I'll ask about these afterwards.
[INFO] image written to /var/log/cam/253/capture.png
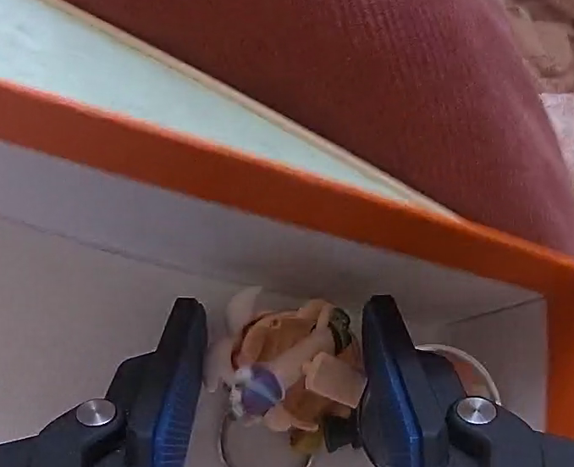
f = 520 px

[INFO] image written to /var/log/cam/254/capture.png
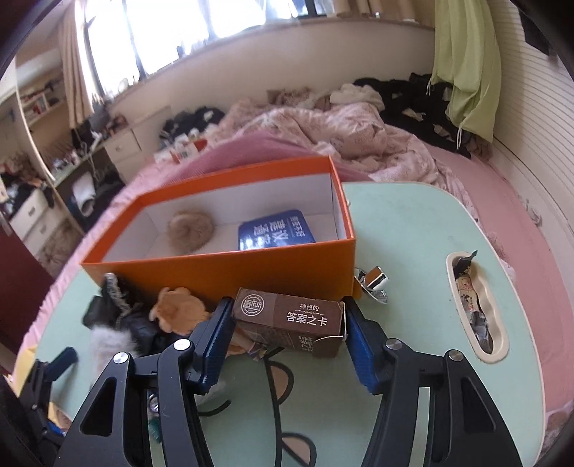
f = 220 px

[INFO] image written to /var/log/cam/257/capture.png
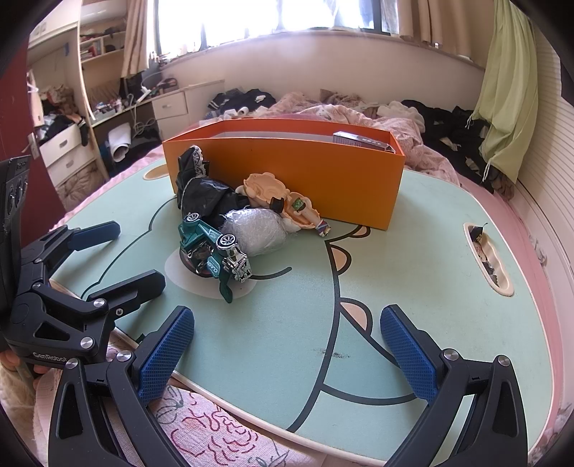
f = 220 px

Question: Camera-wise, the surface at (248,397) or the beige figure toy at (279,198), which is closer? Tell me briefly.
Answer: It looks like the surface at (248,397) is nearer.

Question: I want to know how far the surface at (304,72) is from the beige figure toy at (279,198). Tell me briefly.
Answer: My estimate is 1377 mm.

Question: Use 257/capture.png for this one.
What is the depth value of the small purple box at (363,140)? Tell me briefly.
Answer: Roughly 184 mm from the viewpoint.

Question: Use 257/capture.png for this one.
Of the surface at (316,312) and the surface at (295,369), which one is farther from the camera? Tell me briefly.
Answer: The surface at (316,312) sits farther back.

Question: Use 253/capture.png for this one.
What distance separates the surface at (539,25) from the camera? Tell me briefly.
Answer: It's roughly 414 mm from the lens.

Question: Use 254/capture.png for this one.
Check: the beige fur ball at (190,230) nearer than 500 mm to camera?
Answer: yep

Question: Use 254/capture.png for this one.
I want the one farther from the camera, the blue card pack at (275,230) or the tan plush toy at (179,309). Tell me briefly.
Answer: The blue card pack is the farther one.

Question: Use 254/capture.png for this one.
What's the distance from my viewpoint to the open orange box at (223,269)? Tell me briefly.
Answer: 120 mm from the camera.

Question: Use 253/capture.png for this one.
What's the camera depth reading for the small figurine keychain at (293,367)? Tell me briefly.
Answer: Roughly 114 mm.

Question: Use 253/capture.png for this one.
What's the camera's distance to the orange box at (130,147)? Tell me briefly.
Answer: The camera is 77 mm from the orange box at (130,147).

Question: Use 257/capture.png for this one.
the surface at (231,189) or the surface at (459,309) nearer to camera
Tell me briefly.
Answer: The surface at (459,309).

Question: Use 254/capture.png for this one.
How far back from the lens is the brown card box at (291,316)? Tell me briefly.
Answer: The brown card box at (291,316) sits about 106 mm away.

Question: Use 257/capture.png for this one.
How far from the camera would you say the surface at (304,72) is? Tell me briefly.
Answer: It's roughly 1070 mm from the lens.

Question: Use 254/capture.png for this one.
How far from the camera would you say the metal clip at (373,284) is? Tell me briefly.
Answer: It's about 140 mm away.

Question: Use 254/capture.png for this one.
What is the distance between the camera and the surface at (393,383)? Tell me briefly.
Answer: Its depth is about 54 mm.

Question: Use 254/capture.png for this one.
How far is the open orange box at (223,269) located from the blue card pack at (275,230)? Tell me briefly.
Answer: roughly 83 mm

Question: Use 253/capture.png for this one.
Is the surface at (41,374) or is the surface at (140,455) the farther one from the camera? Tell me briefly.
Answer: The surface at (41,374), it's more distant.

